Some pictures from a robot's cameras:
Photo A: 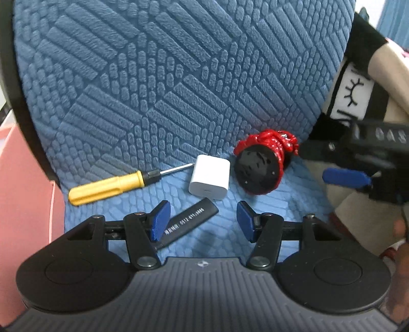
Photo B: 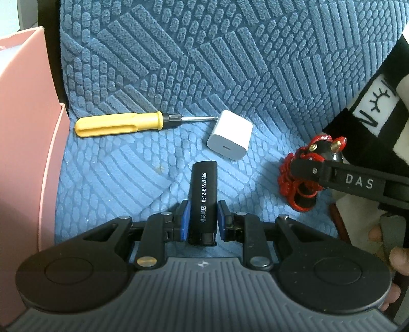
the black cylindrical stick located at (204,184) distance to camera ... 16.4 cm
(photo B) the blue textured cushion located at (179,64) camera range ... 15.6 cm
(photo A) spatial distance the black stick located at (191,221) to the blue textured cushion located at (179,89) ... 12.8 cm
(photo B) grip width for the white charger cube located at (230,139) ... 4.1 cm
